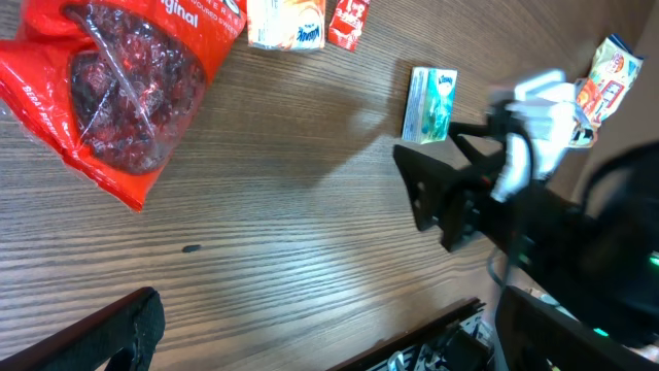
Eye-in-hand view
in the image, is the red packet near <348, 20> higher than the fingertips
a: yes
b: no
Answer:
a
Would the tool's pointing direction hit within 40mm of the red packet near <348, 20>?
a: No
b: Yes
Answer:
a
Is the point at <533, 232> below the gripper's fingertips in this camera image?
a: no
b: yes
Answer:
a
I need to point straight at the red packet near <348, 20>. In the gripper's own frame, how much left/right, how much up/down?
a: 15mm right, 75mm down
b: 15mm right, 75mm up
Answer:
b
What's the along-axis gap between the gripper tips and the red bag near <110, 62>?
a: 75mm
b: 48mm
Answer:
a
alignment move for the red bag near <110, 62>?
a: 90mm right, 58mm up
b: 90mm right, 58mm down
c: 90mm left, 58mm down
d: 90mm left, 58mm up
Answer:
d
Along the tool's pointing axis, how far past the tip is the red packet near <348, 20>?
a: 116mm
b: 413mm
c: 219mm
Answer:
c
